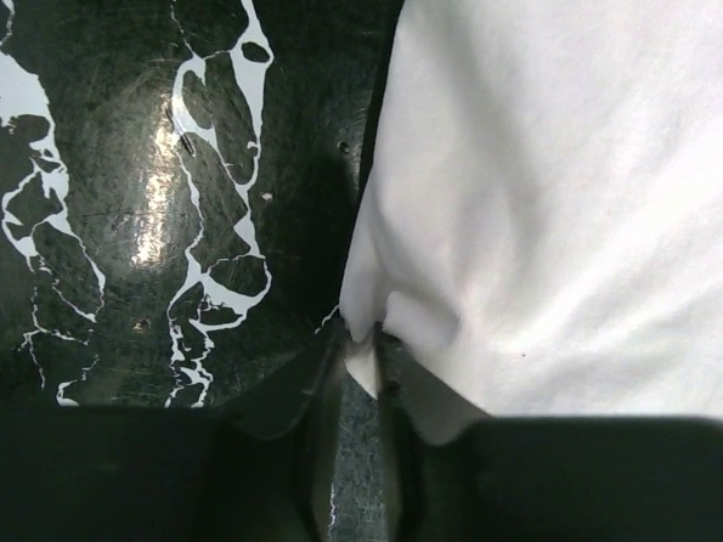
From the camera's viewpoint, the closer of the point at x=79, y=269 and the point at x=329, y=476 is the point at x=329, y=476.
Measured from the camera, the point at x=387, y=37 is 12.7 centimetres away.
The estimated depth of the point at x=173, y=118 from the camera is 12.7 centimetres.
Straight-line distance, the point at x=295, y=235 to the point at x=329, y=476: 6.7 centimetres.
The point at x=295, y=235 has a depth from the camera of 14.1 centimetres.
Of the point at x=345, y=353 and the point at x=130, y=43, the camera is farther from the point at x=345, y=353.
